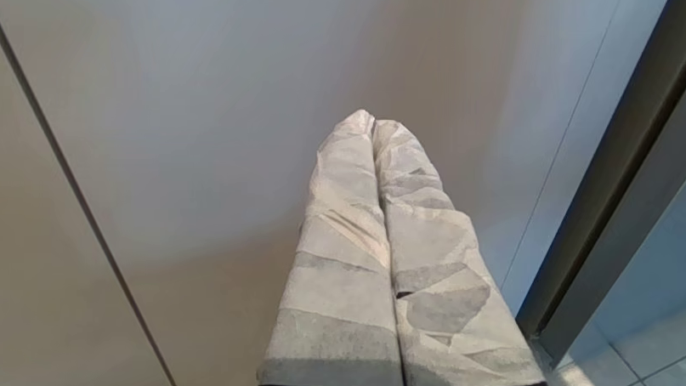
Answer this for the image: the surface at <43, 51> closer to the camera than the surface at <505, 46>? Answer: yep
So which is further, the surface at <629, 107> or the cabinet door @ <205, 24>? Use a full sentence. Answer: Of the surface at <629, 107> and the cabinet door @ <205, 24>, the more remote from the camera is the surface at <629, 107>.
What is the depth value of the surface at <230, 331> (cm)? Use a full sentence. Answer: In camera coordinates, the surface at <230, 331> has a depth of 57.0 cm.
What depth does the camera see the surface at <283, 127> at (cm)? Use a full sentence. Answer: The depth of the surface at <283, 127> is 39.8 cm.
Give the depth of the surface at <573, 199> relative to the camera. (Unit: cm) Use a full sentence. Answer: The estimated depth of the surface at <573, 199> from the camera is 77.1 cm.
